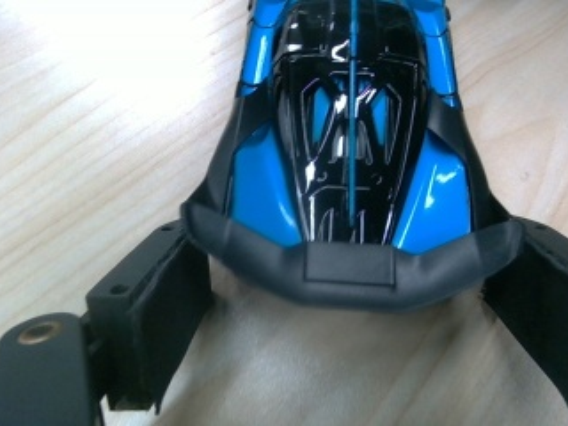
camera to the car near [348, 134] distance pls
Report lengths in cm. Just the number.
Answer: 7.9
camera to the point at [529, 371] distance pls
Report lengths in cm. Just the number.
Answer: 9.2
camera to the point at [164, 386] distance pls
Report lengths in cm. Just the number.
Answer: 7.1
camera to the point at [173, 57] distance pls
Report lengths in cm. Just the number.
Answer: 15.1
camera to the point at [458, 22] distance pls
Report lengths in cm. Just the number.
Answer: 15.6
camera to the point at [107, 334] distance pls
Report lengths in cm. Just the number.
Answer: 6.3
